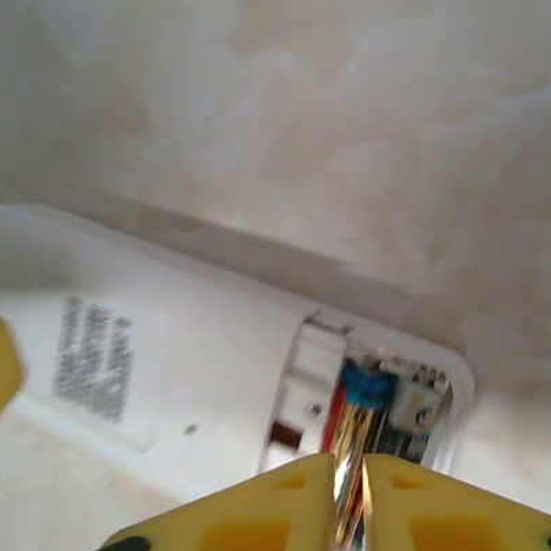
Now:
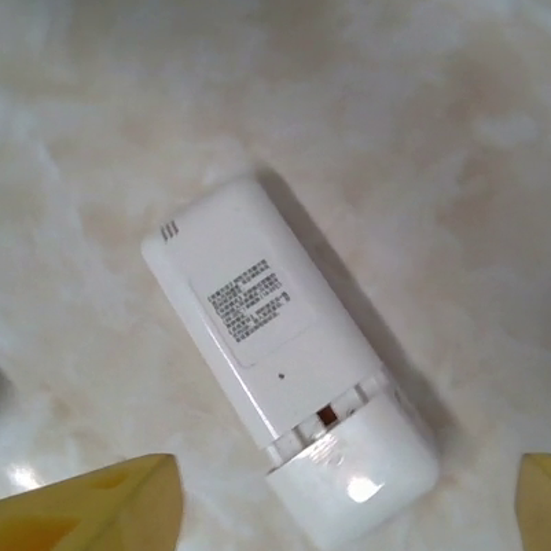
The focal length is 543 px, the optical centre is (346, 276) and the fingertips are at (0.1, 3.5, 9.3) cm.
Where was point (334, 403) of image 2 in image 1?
[280, 414]
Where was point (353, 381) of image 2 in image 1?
[279, 366]
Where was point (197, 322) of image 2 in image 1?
[68, 427]
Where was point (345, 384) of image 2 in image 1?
[270, 378]
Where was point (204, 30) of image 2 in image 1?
out of view
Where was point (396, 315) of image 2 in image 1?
[290, 222]
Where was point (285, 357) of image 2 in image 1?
[177, 401]
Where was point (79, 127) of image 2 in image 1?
out of view
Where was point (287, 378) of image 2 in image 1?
[200, 425]
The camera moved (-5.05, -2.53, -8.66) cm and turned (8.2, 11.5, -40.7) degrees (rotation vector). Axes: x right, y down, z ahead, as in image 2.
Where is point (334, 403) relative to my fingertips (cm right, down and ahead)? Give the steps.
In image 1: (280, 414)
Lens distortion: small
With the camera's turn undone = (280, 414) rotated by (-8.2, -11.5, 40.7) degrees = (57, 380)
Shift in x = 57 - 334 = -277 px
Pixels from centre = 57 - 346 = -289 px
Depth = (focal length * move right - pixels from centre * move ahead) / shift = (543 * (-5.05) - (-289) * (-8.66)) / (-277) = (-2742.15 - 2502.74) / (-277) = -5244.89 / (-277) = 18.9 cm
Right of the camera = (x - centre x) * depth / focal length = (334 - 346) * 18.9 / 543 = -0.4 cm
Down from the camera = (y - centre y) * depth / focal length = (403 - 276) * 18.9 / 543 = 4.4 cm
From the fingertips = (right, down, depth) - fingertips = (-0.4, 4.4, 18.9) - (0.1, 3.5, 9.3) = (-0.5, 0.9, 9.6) cm
Between the fingers? no
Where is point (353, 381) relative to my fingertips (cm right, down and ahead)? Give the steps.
In image 1: (279, 366)
Lens distortion: small
With the camera's turn undone = (279, 366) rotated by (-8.2, -11.5, 40.7) degrees = (95, 338)
Shift in x = 95 - 353 = -258 px
Pixels from centre = 95 - 346 = -251 px
Depth = (focal length * move right - pixels from centre * move ahead) / shift = (543 * (-5.05) - (-251) * (-8.66)) / (-258) = (-2742.15 - 2173.66) / (-258) = -4915.81 / (-258) = 19.1 cm
Right of the camera = (x - centre x) * depth / focal length = (353 - 346) * 19.1 / 543 = 0.2 cm
Down from the camera = (y - centre y) * depth / focal length = (381 - 276) * 19.1 / 543 = 3.7 cm
From the fingertips = (right, down, depth) - fingertips = (0.2, 3.7, 19.1) - (0.1, 3.5, 9.3) = (0.1, 0.2, 9.8) cm
Between the fingers? no
